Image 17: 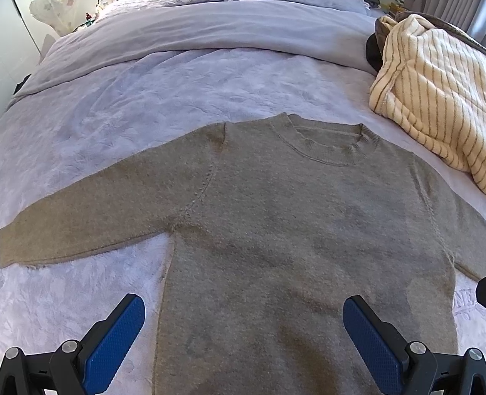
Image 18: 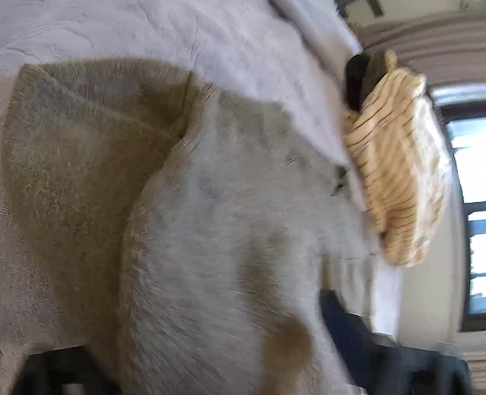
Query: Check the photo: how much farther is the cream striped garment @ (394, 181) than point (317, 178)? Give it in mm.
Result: 120
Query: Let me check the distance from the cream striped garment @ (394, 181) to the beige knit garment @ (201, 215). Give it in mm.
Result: 380
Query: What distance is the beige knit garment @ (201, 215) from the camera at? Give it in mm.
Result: 127
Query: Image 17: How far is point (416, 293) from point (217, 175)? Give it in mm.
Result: 317
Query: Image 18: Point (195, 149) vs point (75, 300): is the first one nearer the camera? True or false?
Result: False.
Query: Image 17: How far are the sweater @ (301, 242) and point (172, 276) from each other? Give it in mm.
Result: 160
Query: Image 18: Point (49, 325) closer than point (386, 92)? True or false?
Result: True.
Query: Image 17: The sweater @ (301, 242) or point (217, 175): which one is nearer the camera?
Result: sweater @ (301, 242)
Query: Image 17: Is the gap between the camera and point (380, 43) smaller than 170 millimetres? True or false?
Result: False.
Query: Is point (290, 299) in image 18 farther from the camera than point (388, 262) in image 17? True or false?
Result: False.
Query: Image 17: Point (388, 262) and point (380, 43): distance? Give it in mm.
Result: 516
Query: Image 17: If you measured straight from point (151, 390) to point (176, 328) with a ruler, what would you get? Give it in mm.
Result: 85
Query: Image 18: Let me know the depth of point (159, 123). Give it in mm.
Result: 119
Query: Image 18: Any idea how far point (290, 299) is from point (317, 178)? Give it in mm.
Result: 131
